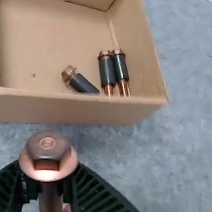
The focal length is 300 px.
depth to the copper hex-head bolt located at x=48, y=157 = 111 millimeters
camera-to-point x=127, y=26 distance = 404 millimeters
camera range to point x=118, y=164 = 346 millimeters
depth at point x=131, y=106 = 317 millimeters
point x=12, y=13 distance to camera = 370 millimeters
